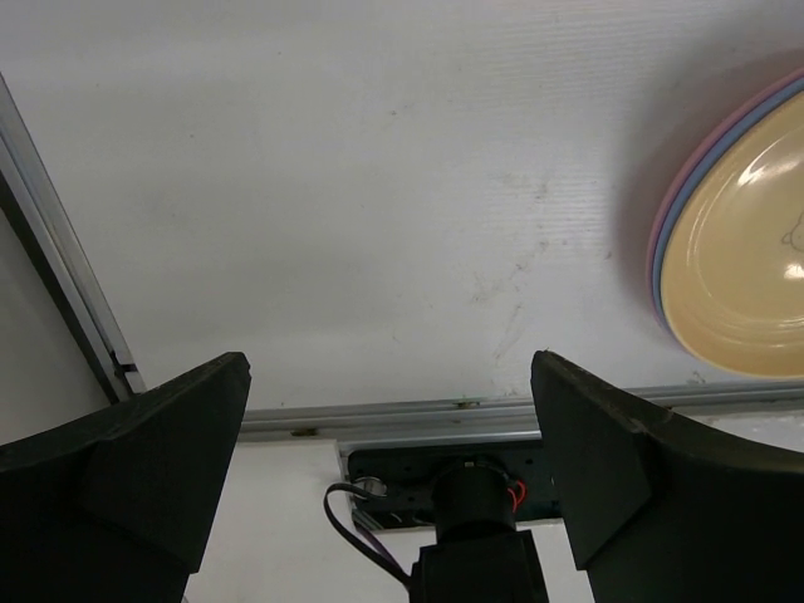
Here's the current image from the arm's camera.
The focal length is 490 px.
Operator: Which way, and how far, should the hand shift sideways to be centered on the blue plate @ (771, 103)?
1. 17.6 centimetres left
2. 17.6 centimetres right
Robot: 2
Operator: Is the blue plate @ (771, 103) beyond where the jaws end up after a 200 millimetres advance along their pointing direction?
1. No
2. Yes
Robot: 1
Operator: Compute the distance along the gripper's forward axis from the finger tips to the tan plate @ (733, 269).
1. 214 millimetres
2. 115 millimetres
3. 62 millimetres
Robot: 2
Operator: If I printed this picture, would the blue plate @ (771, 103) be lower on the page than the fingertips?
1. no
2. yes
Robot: 1
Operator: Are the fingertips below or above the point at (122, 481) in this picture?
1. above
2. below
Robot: 1
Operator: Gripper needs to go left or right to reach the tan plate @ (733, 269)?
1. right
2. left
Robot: 1
